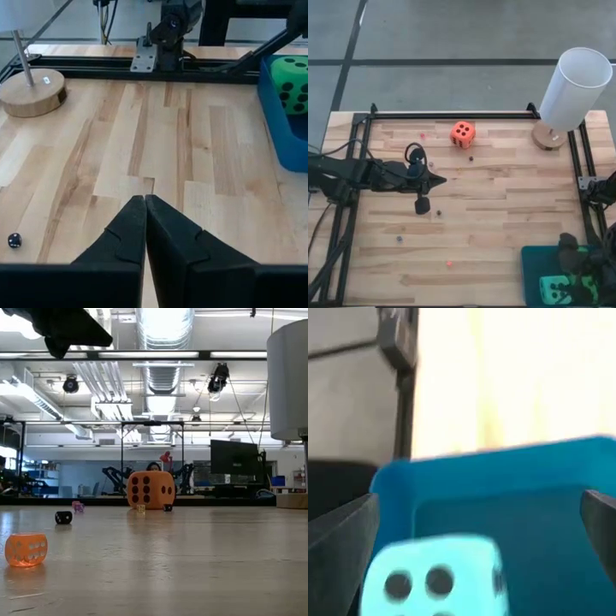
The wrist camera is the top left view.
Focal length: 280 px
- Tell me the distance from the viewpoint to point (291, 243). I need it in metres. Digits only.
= 0.357
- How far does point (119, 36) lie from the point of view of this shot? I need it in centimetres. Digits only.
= 304.1
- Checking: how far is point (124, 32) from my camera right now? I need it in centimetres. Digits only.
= 308.6
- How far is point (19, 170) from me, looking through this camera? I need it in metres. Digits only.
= 0.427
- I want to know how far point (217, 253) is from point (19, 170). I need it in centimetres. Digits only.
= 43.1
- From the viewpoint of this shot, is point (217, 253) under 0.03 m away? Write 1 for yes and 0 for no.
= 0
